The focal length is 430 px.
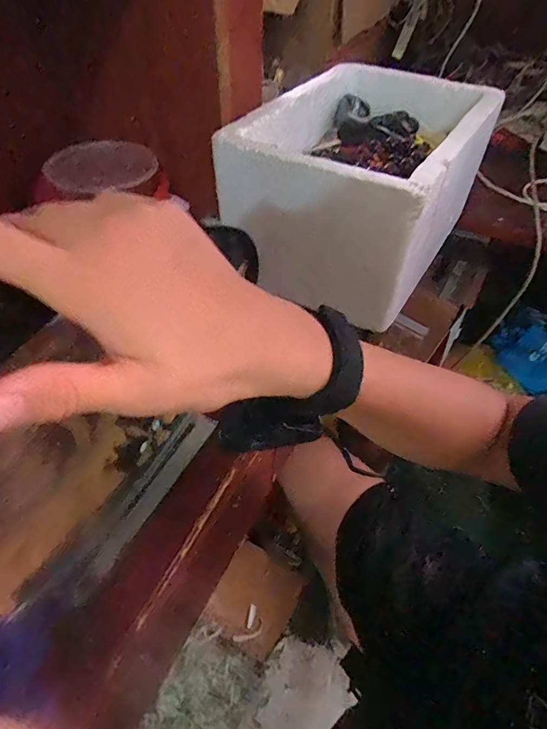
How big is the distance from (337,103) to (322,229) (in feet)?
0.945

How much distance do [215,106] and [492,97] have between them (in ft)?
1.101

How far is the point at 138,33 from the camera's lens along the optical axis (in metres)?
0.500

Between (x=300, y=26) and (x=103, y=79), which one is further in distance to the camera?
(x=300, y=26)

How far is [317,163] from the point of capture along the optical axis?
0.417 meters

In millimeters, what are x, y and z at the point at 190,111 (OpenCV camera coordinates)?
(-103, -313, 545)

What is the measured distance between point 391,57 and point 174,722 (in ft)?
3.991

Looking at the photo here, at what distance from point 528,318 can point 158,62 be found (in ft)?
2.905

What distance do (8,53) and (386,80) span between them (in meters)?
0.477

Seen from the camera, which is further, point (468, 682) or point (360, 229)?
point (468, 682)

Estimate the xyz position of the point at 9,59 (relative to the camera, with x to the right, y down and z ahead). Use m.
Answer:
(-0.325, -0.375, 0.544)

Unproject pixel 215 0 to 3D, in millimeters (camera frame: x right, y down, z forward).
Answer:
(-60, -375, 458)

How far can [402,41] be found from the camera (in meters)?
0.902

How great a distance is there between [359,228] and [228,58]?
264 millimetres

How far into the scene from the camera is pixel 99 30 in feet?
1.677

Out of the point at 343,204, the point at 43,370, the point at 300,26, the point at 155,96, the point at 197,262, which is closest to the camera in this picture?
the point at 43,370

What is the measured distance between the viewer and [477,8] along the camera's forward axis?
786 millimetres

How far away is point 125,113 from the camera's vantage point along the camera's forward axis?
0.573 meters

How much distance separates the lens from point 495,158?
85.2 cm

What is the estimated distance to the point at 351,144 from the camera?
1.925ft

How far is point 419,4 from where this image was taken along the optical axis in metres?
0.890

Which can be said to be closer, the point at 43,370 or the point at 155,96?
the point at 43,370

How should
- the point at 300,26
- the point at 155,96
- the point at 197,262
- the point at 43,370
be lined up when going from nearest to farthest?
the point at 43,370
the point at 197,262
the point at 155,96
the point at 300,26
